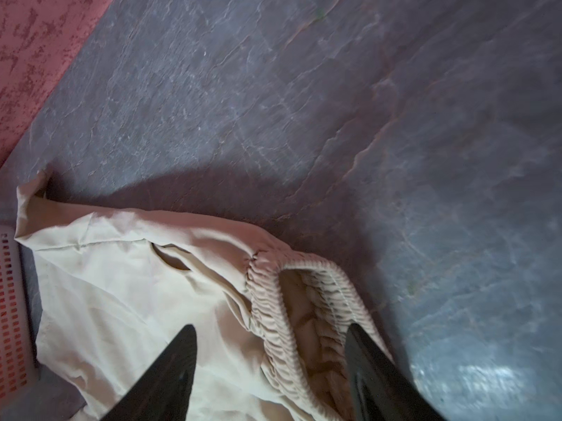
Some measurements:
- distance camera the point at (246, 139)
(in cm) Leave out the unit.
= 19.4
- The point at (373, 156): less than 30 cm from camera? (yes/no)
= Yes.
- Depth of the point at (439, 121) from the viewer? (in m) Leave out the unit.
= 0.138
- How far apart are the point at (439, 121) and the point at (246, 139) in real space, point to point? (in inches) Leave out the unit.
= 5.2
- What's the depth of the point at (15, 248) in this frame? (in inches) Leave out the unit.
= 16.0
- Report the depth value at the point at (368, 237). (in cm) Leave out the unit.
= 15.8
